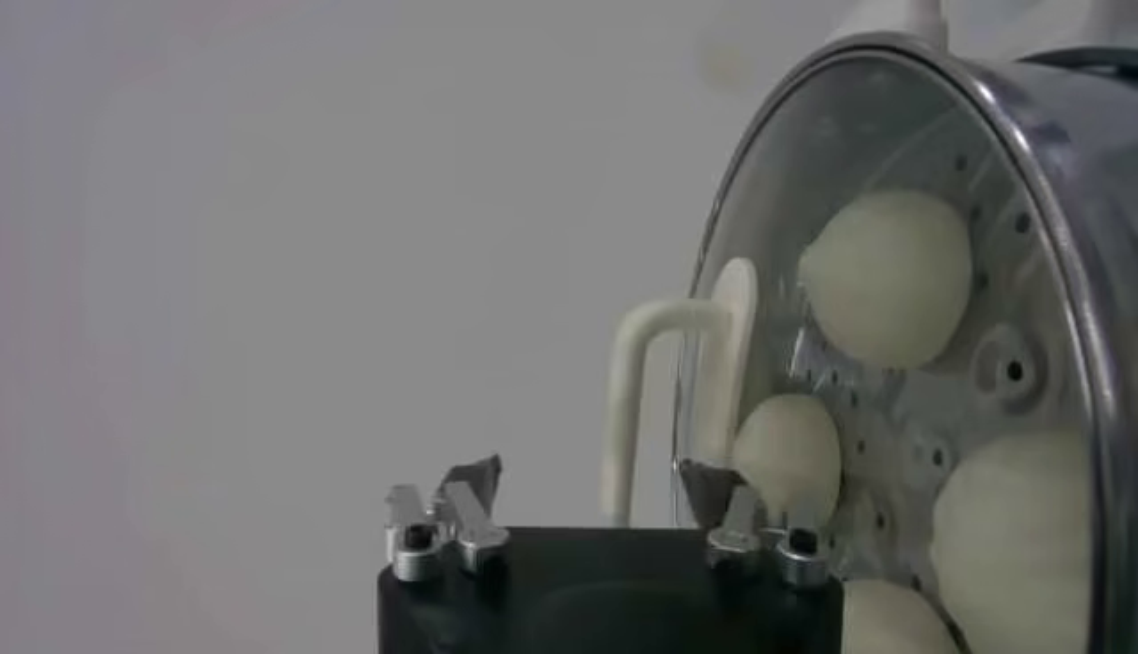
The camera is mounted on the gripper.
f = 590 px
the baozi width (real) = 6.5 centimetres
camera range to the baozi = 23.7 centimetres
